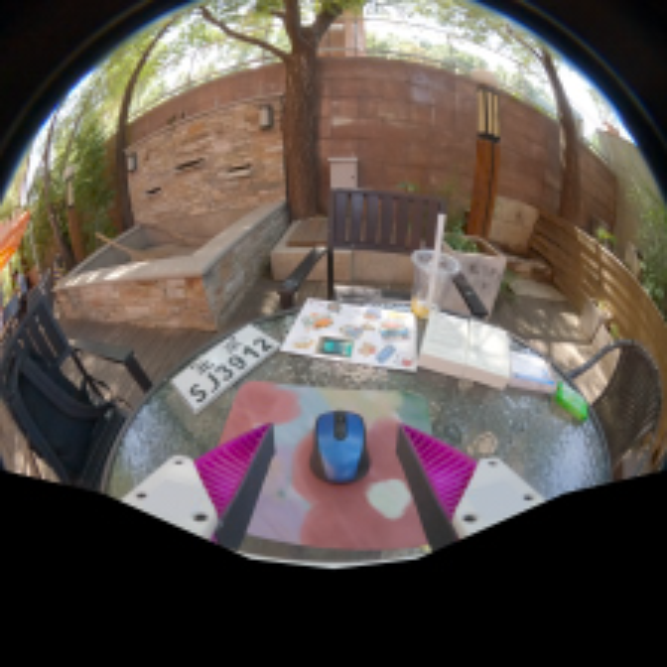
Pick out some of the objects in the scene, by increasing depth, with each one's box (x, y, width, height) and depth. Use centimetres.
- colorful mouse pad: [220, 381, 212, 170]; 21.5 cm
- blue computer mouse: [310, 411, 59, 71]; 23.9 cm
- white license plate: [173, 325, 107, 89]; 37.2 cm
- clear plastic cup: [411, 250, 48, 69]; 42.1 cm
- sticker sheet: [280, 298, 137, 74]; 43.1 cm
- dark wooden chair: [277, 188, 211, 131]; 100.9 cm
- wooden lamp post: [467, 86, 33, 152]; 142.9 cm
- white box: [328, 158, 29, 30]; 250.1 cm

